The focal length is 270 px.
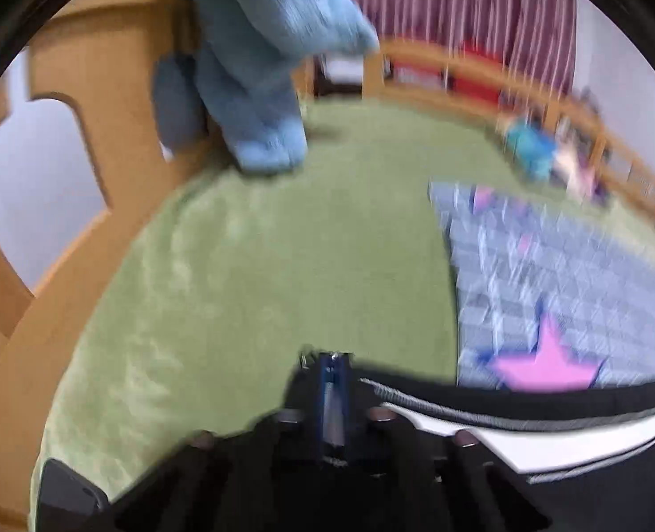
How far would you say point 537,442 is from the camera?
0.407ft

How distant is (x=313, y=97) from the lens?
30.99 inches

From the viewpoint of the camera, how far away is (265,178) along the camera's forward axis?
14.93 inches

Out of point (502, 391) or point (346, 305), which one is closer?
point (502, 391)

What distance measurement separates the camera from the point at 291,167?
15.82 inches

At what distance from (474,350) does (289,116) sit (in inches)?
16.40

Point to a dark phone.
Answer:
(68, 493)

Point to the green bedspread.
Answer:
[268,271]

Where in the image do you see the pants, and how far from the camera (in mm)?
[534,427], 135 mm

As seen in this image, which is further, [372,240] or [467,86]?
[467,86]

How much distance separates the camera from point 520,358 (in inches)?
7.13

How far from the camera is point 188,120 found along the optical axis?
13.98 inches

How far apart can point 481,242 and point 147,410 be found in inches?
13.93

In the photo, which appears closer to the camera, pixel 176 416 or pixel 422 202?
pixel 176 416

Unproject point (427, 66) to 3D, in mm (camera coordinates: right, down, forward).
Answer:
(675, -1405, 1431)

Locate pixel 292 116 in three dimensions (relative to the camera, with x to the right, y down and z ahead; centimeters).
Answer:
(-5.8, -25.1, 40.6)

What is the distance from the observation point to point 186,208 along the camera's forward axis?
30.8 cm

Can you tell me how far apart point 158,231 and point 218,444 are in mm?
286

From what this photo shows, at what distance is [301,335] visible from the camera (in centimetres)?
20.1

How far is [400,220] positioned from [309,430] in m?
0.284
